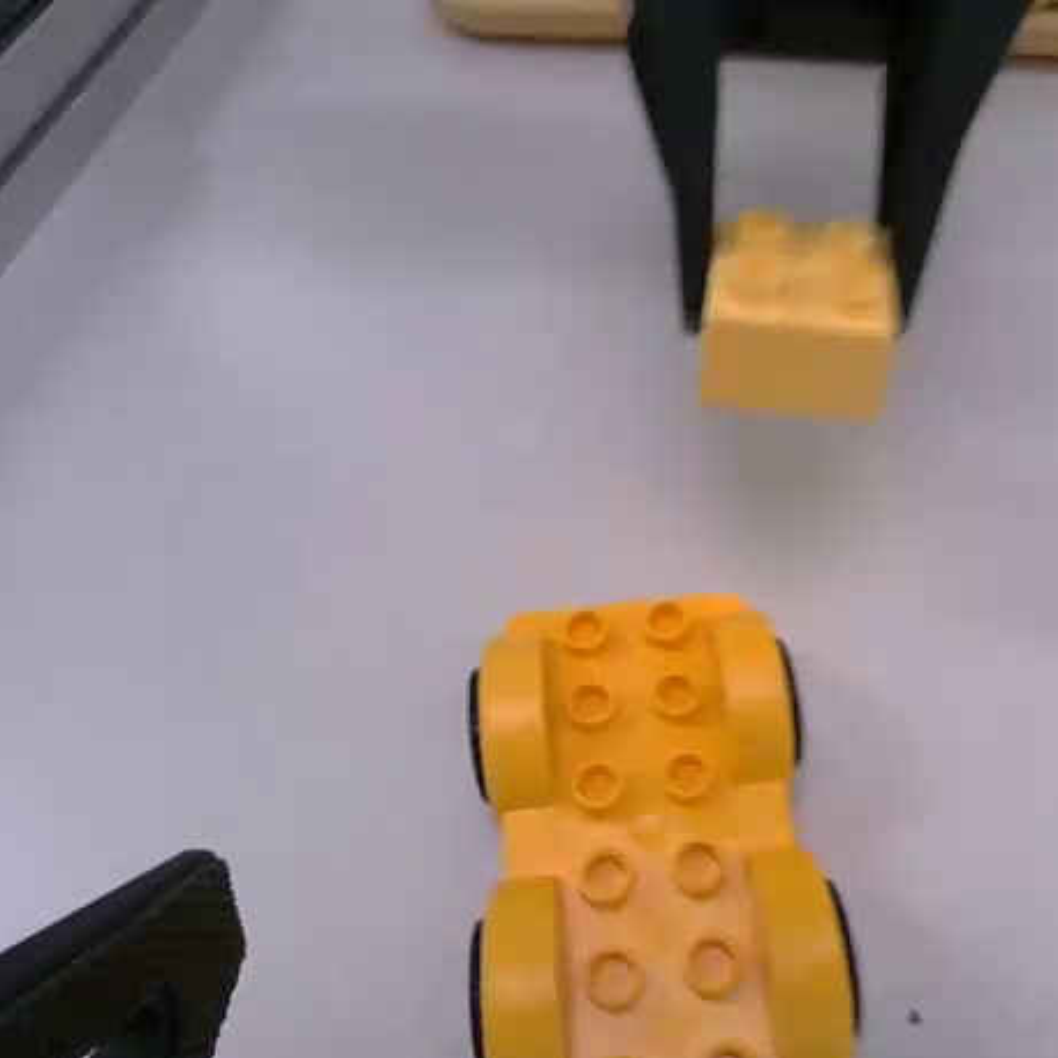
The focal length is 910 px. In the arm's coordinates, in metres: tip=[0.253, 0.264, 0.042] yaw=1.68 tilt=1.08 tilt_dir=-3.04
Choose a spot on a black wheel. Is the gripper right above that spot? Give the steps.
Black wheel: at (475, 938)
Spot straight below the gripper: (669, 1003)
Offset right in the image ≈ -0.032 m
Offset up in the image ≈ 0.011 m
Image right, in the arm's axes = (cos(yaw), sin(yaw)) = (cos(1.68), sin(1.68)) = (-0.109, 0.994)
Image up, in the arm's axes = (-sin(yaw), cos(yaw)) = (-0.994, -0.109)
Move = offset right × image right + offset up × image up = -0.032 × (-0.109, 0.994) + 0.011 × (-0.994, -0.109) = (-0.007, -0.033) m
New position = tip + move = (0.253, 0.264) + (-0.007, -0.033) = (0.246, 0.231) m
Distance to move = √((-0.007)² + (-0.033)²) = 0.034 m
Lined up (within 0.02 m)? 0.034 ≥ 0.02, so no
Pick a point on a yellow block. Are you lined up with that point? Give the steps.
Yellow block: at (799, 329)
Spot straight below the gripper: (669, 1003)
Offset right in the image ≈ 0.020 m
Offset up in the image ≈ 0.088 m
Image right, in the arm's axes = (cos(yaw), sin(yaw)) = (cos(1.68), sin(1.68)) = (-0.109, 0.994)
Image up, in the arm's axes = (-sin(yaw), cos(yaw)) = (-0.994, -0.109)
Move = offset right × image right + offset up × image up = 0.020 × (-0.109, 0.994) + 0.088 × (-0.994, -0.109) = (-0.090, 0.010) m
New position = tip + move = (0.253, 0.264) + (-0.090, 0.010) = (0.163, 0.274) m
Distance to move = √((-0.090)² + 0.010²) = 0.091 m
Lined up (within 0.02 m)? 0.091 ≥ 0.02, so no
